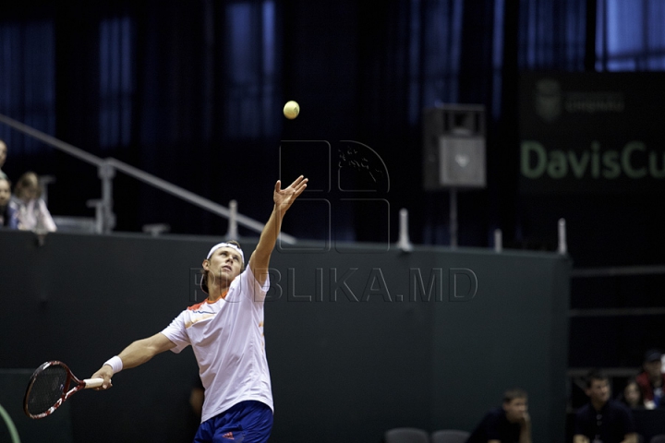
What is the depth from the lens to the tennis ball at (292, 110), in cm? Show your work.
Edges: (291, 100), (291, 119)
Actual size across the view ≈ 12.2 cm
Apparent size = 119 - 100 = 19 px
Focal length ≈ 1740 px
Depth = focal length * actual size / apparent size = 1740 * 12.2 / 19 = 1117.3 cm
